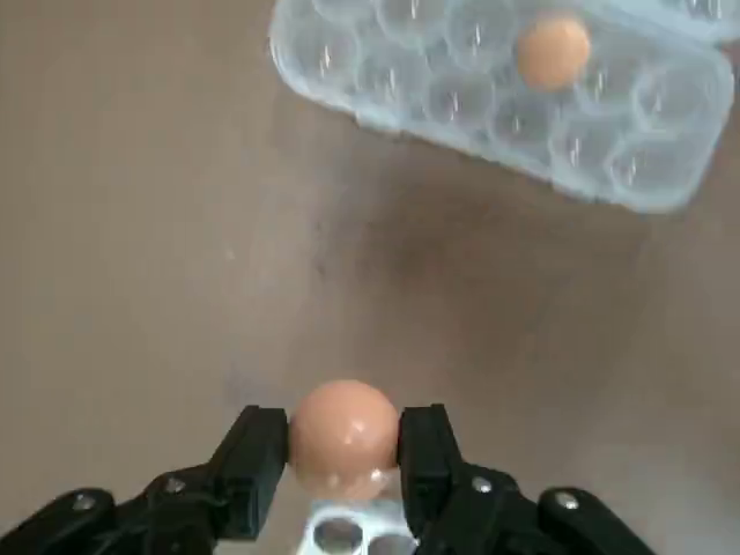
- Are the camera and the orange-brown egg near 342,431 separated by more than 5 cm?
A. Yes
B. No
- A
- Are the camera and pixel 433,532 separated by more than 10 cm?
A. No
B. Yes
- A
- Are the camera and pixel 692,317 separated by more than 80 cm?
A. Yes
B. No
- B
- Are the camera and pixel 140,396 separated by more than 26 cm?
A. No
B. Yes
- B
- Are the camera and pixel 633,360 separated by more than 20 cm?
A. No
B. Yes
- B
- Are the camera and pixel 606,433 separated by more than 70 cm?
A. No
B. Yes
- A
